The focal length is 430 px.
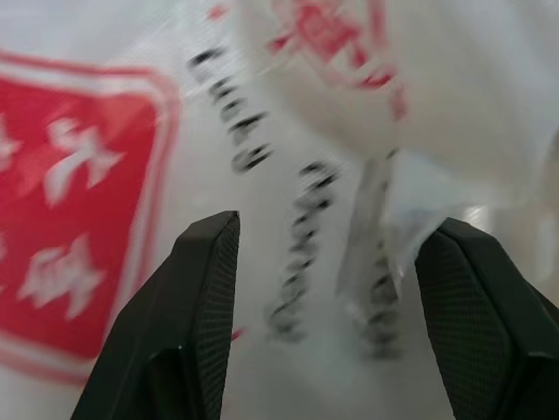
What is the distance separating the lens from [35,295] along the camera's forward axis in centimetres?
12.7

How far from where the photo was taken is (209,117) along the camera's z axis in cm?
12.1

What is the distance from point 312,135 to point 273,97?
0.052 ft

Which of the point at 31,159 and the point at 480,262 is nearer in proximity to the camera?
the point at 480,262

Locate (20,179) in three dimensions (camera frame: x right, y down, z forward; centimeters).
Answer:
(-7.9, -0.9, 12.8)

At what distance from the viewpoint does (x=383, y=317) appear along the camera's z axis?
0.332 feet

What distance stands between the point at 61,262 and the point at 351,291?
8.6cm

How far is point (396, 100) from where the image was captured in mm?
108

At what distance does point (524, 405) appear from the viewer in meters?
0.063

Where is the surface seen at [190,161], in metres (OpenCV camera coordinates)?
(-0.025, -0.014, 0.120)

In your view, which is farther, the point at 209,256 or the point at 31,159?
the point at 31,159

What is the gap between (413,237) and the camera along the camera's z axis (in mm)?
89

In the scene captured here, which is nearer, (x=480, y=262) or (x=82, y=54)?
(x=480, y=262)

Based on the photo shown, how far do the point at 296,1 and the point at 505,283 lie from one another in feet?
0.287

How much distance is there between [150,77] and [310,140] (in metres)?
0.051

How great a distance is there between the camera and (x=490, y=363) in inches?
2.58

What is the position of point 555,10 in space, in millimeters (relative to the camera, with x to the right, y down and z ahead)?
(52, -38, 78)

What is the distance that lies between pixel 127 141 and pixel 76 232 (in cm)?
3.2

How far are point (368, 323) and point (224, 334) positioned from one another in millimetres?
38

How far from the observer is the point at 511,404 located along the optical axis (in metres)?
0.064

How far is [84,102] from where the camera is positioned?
129 millimetres
